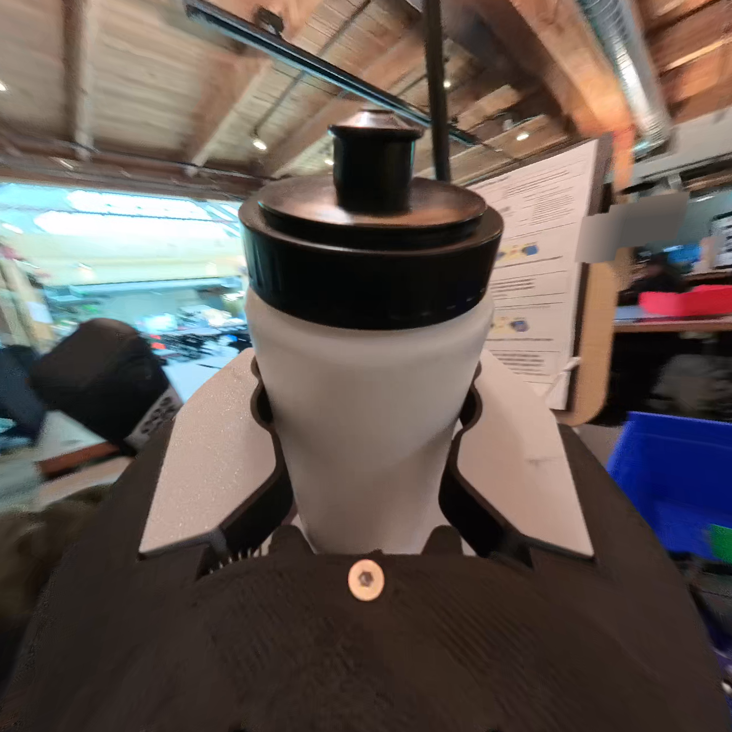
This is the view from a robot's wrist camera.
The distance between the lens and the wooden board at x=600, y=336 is 39.2 cm.
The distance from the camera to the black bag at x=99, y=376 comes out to 12.7 cm.
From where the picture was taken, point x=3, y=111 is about 326.8 cm away.
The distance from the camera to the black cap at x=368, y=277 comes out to 5.8 cm.
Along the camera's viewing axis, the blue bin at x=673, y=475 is 35.2 cm out.
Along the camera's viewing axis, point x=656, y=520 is 33.5 cm out.
